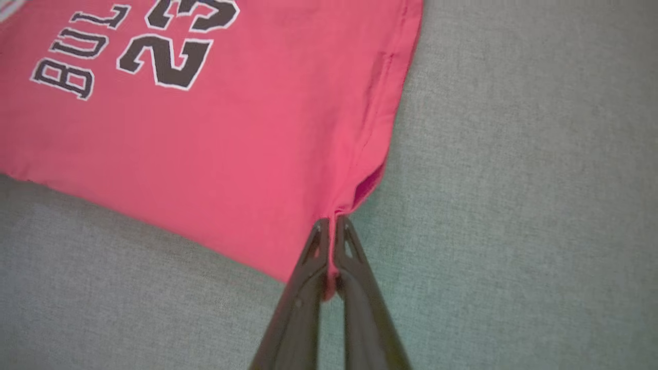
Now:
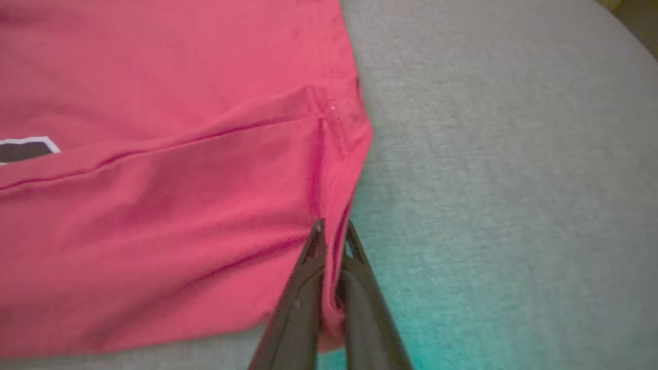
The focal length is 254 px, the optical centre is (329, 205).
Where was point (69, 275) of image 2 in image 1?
[242, 71]
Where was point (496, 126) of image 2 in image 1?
[512, 68]
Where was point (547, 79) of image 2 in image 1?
[574, 50]
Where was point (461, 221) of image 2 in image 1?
[458, 113]
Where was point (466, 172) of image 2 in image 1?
[475, 88]
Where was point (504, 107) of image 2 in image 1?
[526, 57]
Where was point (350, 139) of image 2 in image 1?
[406, 43]
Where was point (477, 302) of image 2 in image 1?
[447, 157]
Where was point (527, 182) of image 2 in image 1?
[516, 107]
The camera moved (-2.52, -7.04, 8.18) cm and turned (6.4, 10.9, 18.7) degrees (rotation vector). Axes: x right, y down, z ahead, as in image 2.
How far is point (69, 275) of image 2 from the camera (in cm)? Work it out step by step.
Same point in image 1: (242, 71)
Lens distortion: too large to triangulate
Depth ≈ 8.5 cm
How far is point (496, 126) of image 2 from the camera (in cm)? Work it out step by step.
Same point in image 1: (512, 68)
Lens distortion: small
Without the rotation = (512, 68) rotated by (-6.4, -10.9, -18.7) degrees = (400, 76)
Shift in x = 400 - 496 = -96 px
Pixels from centre = 400 - 329 = 71 px
Depth = (focal length × move right - pixels from centre × move ahead) / shift = (254 × (-2.52) - 71 × 8.18) / (-96) = (-640.08 - 580.78) / (-96) = -1220.86 / (-96) = 12.7 cm
